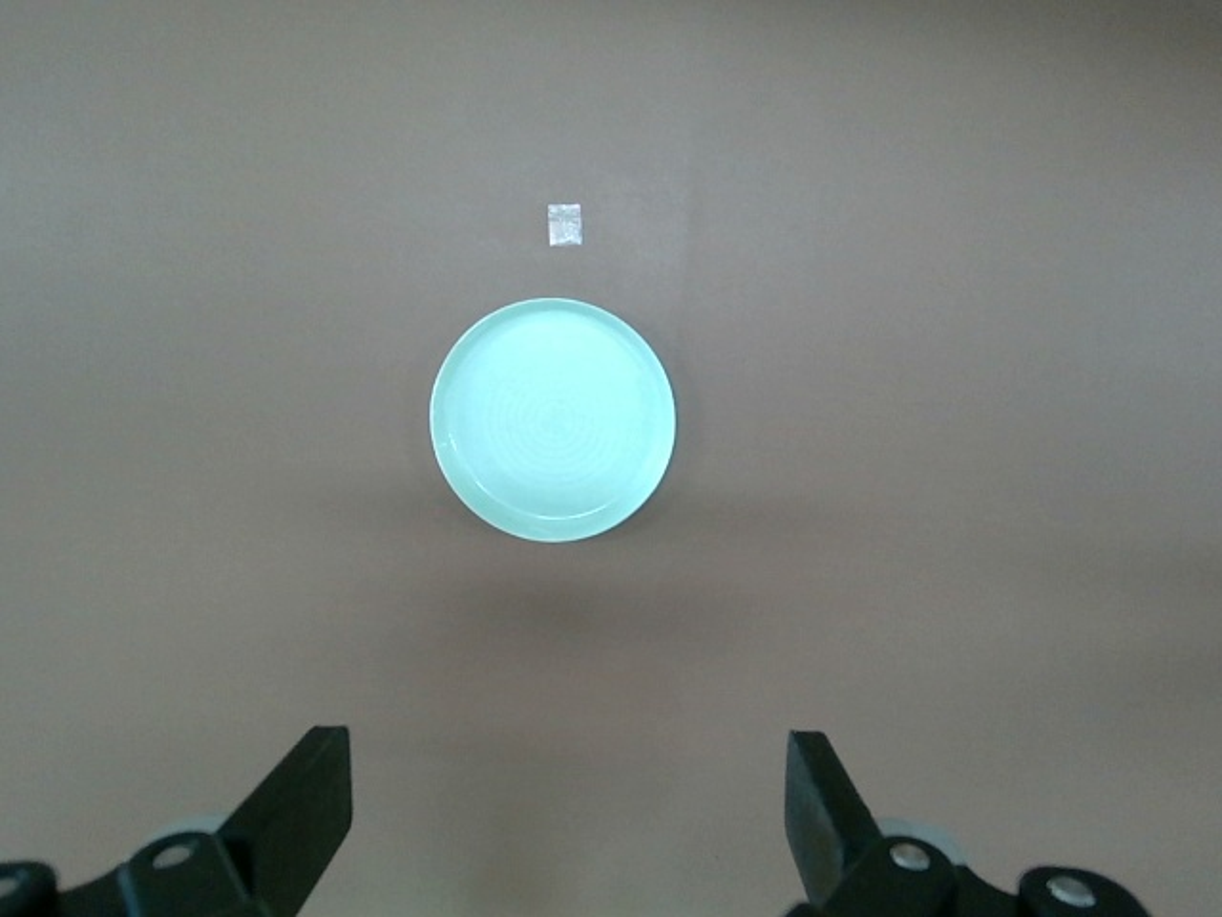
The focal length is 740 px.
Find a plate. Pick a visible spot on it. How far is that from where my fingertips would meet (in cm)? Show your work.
Where the fingertips would meet: at (570, 746), depth ≈ 16.4 cm
Plate: at (554, 400), depth ≈ 57.0 cm
Ahead = object depth - fingertip depth = 57.0 - 16.4 = 40.6 cm
Right of the fingertips ≈ -3.8 cm
Down from the fingertips ≈ -11.3 cm
Distance = √(ahead² + right² + down²) = √(40.6² + (-3.8)² + (-11.3)²) = 42.3 cm
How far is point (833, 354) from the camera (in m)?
0.567
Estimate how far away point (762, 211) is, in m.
0.548
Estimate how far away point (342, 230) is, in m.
0.547
